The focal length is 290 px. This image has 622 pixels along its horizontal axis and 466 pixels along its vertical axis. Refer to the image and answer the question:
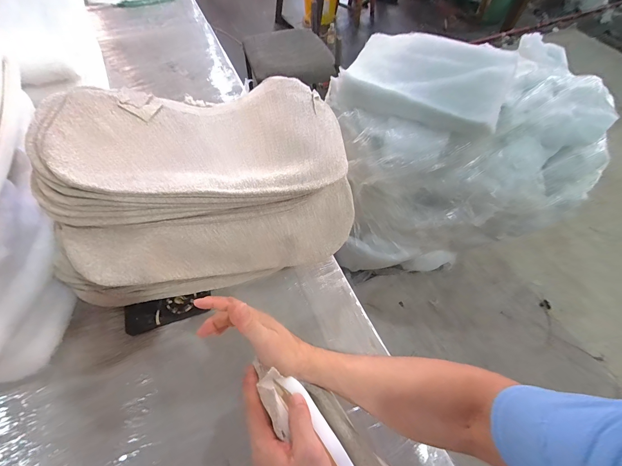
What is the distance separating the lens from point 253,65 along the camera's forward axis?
1.535 m

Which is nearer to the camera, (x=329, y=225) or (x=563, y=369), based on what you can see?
(x=329, y=225)

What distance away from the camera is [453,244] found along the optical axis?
1.239 metres

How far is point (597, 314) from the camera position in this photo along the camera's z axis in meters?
1.470

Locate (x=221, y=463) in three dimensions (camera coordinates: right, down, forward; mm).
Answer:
(-148, 383, 479)

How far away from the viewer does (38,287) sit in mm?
483

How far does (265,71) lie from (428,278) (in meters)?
1.348

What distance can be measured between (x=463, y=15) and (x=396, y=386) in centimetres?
277.8

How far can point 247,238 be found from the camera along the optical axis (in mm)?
490

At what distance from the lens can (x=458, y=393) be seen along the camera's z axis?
0.341 meters

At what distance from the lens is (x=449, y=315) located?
4.614 feet

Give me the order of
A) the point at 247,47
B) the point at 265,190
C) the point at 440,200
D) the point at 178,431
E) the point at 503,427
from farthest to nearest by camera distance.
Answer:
the point at 247,47
the point at 440,200
the point at 178,431
the point at 265,190
the point at 503,427

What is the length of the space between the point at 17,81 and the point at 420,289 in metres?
1.492

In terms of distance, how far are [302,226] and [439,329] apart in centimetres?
115.6

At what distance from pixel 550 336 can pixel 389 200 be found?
3.598ft

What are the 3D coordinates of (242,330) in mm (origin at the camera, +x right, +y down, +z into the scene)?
(-83, 118, 350)

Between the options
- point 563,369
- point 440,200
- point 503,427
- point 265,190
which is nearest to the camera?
point 503,427

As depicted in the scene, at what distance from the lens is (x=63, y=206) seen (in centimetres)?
39.2

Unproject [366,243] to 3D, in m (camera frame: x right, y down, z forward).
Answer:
(0.237, 0.044, 1.221)

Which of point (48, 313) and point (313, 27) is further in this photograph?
point (313, 27)

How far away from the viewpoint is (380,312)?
1371 millimetres

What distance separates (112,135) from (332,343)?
53.4 cm

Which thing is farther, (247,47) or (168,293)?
(247,47)
